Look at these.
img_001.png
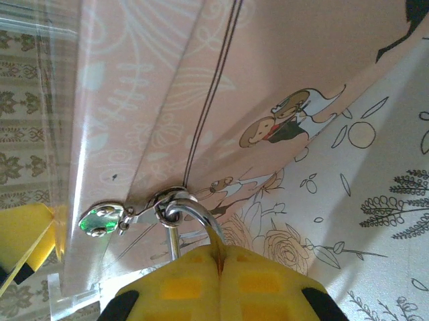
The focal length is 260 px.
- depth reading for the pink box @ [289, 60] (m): 0.062
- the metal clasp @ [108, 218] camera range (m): 0.084
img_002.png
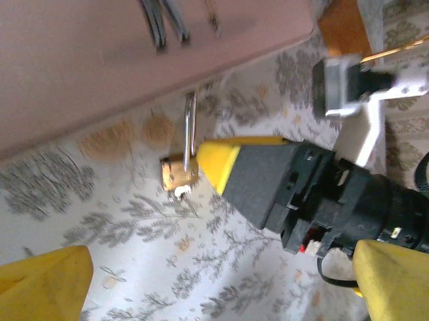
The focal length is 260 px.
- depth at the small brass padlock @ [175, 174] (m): 0.205
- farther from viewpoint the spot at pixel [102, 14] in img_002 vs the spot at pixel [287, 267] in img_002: spot at pixel [287, 267] in img_002
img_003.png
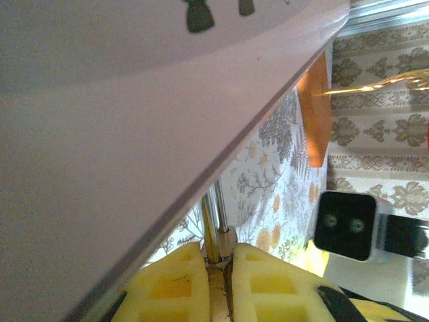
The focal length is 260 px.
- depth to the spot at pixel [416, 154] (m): 0.535
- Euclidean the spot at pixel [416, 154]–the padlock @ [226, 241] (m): 0.609
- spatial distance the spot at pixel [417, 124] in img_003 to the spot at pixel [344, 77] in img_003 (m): 0.186
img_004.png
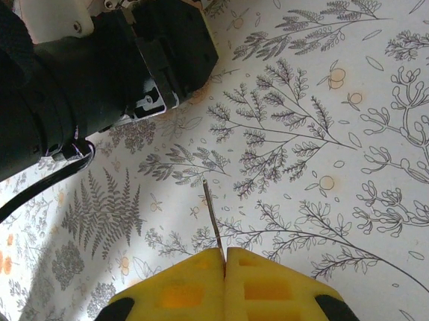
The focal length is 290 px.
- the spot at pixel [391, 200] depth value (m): 0.159
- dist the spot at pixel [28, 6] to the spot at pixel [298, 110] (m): 0.183
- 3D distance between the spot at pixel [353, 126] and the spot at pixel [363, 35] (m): 0.058
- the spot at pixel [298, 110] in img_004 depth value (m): 0.198
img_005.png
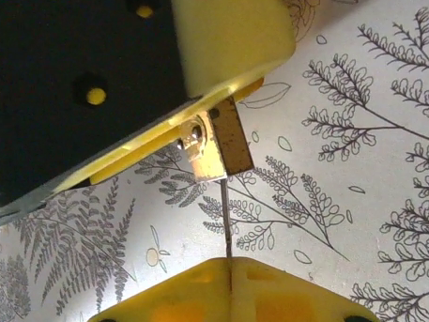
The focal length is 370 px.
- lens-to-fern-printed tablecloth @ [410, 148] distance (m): 0.096
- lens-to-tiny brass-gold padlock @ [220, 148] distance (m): 0.083
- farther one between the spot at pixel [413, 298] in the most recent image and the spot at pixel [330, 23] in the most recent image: spot at pixel [330, 23] in the most recent image
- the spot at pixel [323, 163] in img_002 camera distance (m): 0.162
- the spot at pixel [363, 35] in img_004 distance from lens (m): 0.177
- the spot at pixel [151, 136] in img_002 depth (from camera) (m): 0.205
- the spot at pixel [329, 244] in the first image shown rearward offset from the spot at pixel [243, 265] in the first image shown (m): 0.027
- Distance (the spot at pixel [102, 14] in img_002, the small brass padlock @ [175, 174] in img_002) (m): 0.122
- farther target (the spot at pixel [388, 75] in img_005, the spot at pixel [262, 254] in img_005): spot at pixel [262, 254] in img_005
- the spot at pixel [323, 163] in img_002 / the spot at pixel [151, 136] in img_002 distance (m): 0.127
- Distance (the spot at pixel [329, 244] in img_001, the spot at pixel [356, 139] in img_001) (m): 0.042
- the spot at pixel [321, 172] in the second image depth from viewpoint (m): 0.163
